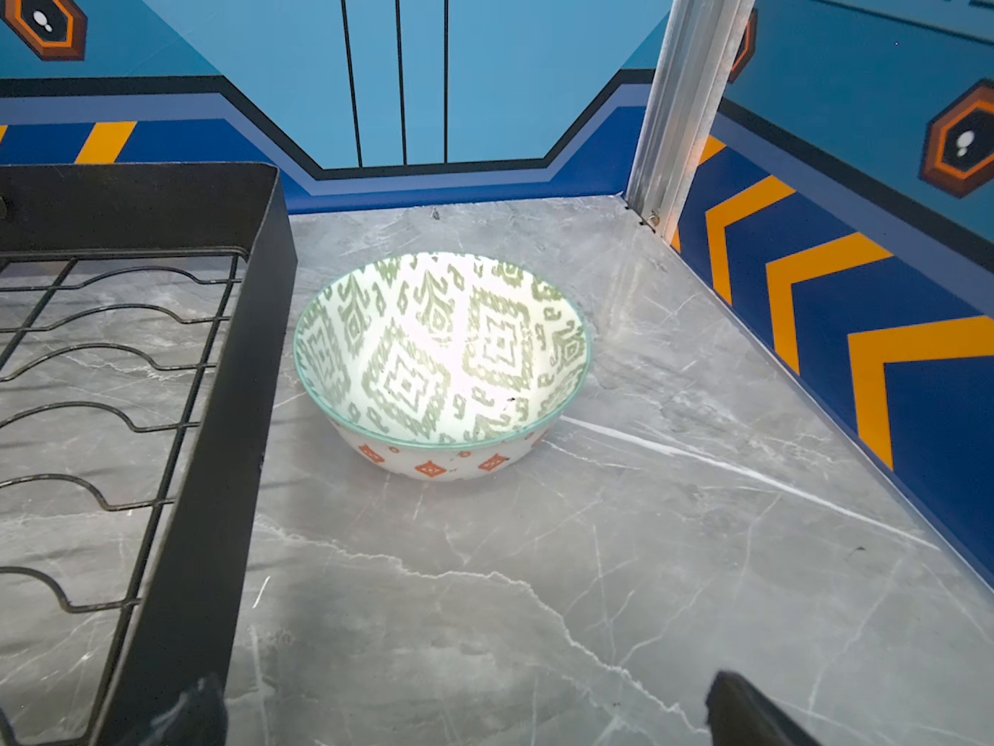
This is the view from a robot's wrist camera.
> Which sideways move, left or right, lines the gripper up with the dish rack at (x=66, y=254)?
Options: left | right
left
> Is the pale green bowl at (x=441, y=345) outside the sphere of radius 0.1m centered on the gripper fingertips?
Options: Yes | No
Yes
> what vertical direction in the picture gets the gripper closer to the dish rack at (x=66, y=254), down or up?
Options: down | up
up
